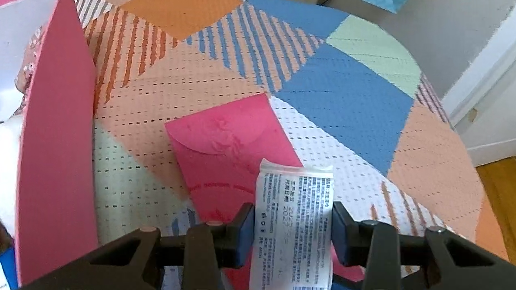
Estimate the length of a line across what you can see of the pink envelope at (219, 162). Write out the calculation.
True size ≈ 8.8 cm
Edge pixels: (183, 177), (287, 137)
Size in pixels = √((287 − 183)² + (177 − 137)²) = 111 px
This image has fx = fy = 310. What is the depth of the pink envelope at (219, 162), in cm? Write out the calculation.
Distance from the camera = focal length × true size ÷ size in pixels = 310 × 8.8 ÷ 111 = 24.6 cm
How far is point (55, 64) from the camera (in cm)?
13.8
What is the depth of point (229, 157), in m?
0.228
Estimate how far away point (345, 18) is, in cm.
39.8
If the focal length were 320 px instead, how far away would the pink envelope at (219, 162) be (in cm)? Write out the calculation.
Distance from the camera = focal length × true size ÷ size in pixels = 320 × 8.8 ÷ 111 = 25.4 cm
